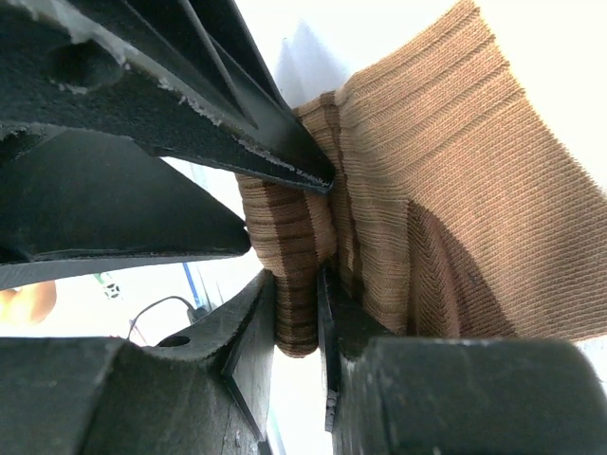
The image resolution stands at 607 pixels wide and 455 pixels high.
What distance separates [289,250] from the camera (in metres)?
0.125

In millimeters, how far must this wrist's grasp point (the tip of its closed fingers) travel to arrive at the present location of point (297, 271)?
22

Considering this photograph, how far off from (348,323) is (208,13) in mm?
86

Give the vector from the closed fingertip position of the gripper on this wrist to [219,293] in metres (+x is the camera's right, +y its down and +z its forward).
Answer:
(-0.063, 0.032, 0.127)

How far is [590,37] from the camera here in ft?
0.225

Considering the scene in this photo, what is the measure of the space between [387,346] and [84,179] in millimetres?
101

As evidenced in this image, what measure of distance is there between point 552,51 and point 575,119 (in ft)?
0.046

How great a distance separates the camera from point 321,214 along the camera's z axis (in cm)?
12.6

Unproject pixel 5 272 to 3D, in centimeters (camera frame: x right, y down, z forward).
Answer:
(-6.9, 1.1, 8.3)

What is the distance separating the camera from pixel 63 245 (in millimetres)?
89

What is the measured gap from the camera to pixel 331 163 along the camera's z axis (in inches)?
4.49

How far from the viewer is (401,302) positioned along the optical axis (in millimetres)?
112

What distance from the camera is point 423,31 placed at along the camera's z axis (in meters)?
0.084

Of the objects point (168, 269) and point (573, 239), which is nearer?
point (573, 239)

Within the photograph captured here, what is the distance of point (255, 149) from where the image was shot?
84 mm

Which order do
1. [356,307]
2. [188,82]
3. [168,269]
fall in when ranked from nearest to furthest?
1. [188,82]
2. [356,307]
3. [168,269]

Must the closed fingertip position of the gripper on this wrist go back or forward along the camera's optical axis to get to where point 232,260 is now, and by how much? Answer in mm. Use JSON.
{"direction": "forward", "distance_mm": 87}

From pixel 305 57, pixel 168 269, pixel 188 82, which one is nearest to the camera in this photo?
pixel 188 82

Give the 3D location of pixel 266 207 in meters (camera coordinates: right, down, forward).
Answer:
(-0.015, -0.006, 0.122)

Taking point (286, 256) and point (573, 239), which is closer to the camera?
point (573, 239)

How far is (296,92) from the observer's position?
135mm

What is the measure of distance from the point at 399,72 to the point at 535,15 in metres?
0.029

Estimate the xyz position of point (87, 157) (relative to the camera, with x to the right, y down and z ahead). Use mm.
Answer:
(-65, -20, 108)

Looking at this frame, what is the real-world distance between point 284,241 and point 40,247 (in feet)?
0.218

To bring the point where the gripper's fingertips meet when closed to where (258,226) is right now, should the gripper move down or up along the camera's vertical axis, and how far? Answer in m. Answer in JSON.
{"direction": "up", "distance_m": 0.018}

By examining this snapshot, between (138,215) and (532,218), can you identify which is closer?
(532,218)

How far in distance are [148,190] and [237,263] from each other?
0.122 m
